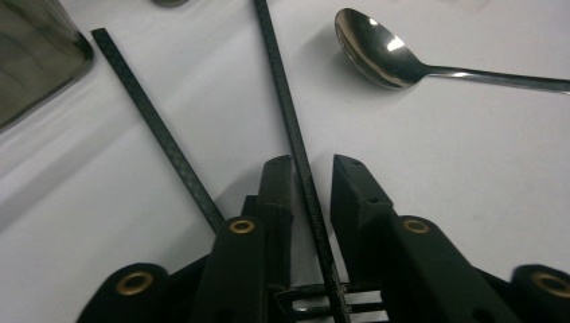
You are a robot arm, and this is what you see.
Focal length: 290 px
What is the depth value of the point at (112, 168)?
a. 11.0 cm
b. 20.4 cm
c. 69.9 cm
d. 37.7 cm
a.
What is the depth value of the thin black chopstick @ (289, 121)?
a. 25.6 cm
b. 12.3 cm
b.
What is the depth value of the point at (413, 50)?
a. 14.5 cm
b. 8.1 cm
a.
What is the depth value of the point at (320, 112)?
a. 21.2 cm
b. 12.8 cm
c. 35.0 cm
b.
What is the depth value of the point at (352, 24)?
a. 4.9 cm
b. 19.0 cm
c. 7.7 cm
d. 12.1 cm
d.
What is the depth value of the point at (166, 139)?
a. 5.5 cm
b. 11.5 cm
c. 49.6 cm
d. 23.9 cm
b.
